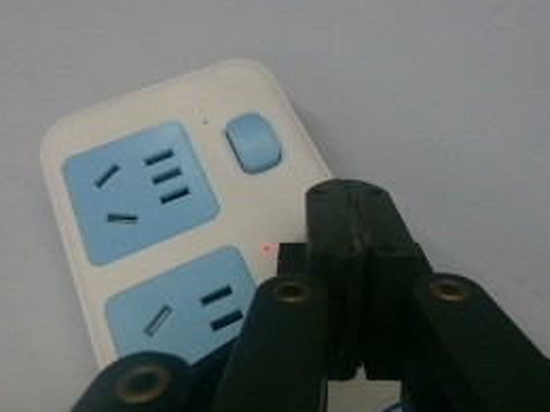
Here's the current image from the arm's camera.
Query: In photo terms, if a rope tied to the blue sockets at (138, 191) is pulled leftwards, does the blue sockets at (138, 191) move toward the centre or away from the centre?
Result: away from the centre
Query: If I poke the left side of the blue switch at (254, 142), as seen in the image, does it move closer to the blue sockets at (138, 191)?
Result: no
